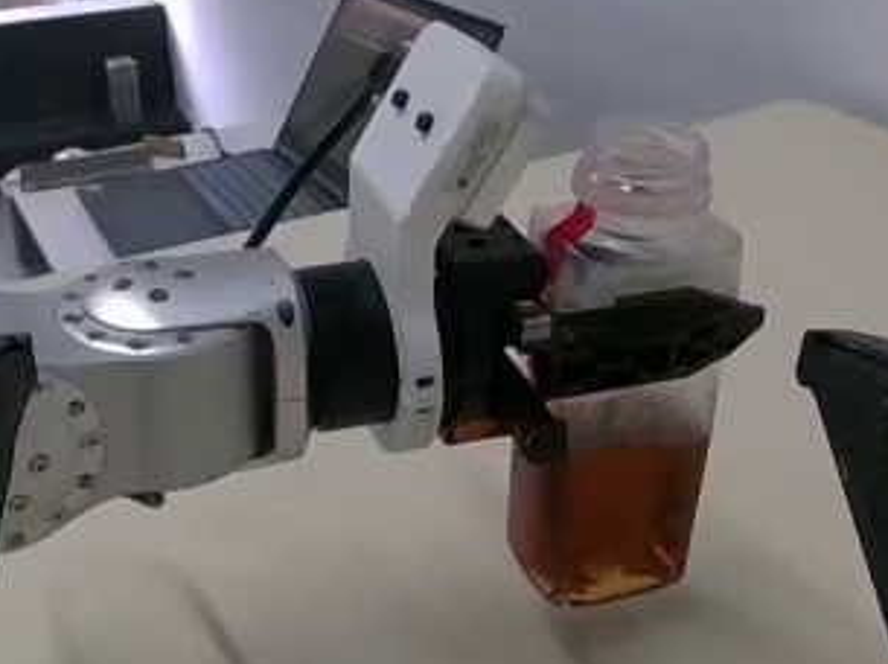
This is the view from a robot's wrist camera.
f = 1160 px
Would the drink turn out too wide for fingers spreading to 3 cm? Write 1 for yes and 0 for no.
1
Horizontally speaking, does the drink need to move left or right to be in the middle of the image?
Left
